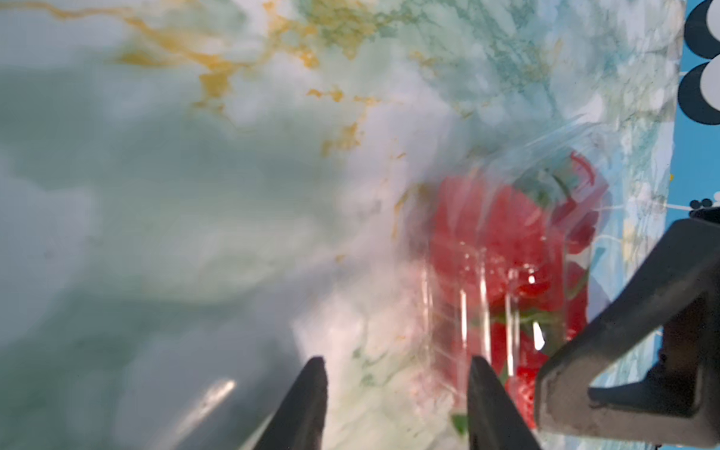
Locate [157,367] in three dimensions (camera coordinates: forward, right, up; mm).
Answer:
(83, -37, -24)

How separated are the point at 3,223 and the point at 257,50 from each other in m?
0.048

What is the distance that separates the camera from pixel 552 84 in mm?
184

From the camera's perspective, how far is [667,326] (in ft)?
0.439

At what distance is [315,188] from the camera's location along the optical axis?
9.9cm

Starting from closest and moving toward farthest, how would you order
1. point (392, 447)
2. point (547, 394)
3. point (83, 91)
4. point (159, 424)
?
point (83, 91) → point (159, 424) → point (547, 394) → point (392, 447)

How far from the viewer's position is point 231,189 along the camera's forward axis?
84 mm

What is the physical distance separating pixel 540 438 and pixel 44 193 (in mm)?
263

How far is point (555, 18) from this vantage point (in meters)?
0.174

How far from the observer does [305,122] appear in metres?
0.093

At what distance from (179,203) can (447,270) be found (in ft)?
0.273

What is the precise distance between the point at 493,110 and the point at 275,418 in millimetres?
122

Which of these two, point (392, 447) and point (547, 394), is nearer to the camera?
point (547, 394)

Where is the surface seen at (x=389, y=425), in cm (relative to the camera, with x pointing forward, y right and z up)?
(14.2, 1.0, -5.9)

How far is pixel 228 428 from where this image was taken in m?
0.097

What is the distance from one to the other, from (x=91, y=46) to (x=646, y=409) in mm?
163

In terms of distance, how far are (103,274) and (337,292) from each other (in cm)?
5.5

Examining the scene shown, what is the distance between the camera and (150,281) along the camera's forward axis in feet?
0.256

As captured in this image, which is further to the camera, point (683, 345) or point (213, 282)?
point (683, 345)

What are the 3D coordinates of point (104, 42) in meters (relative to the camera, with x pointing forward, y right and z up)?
(0.064, -0.041, 0.028)

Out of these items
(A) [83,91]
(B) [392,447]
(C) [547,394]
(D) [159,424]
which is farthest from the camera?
(B) [392,447]

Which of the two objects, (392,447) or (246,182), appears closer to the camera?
(246,182)

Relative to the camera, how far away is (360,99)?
0.103 m
